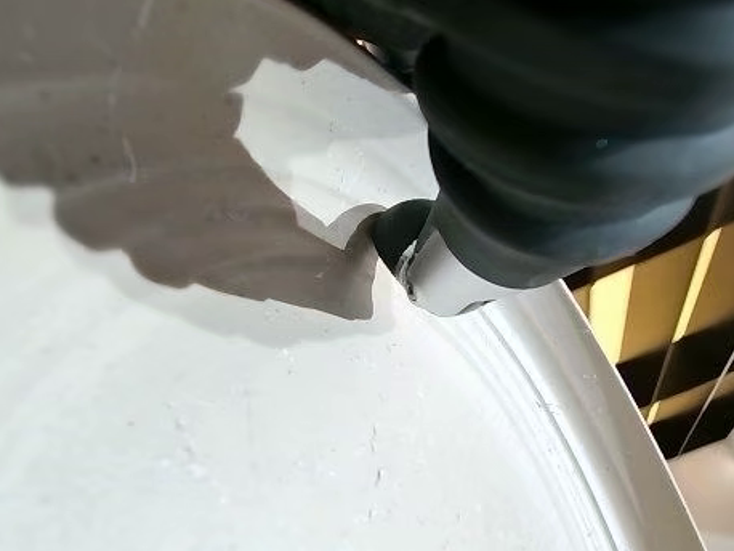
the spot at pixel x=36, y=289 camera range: 0.073 m
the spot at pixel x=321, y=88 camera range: 0.117 m
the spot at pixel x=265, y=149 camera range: 0.107 m
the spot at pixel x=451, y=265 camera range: 0.086 m
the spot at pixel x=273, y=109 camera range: 0.110 m
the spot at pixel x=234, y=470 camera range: 0.080 m
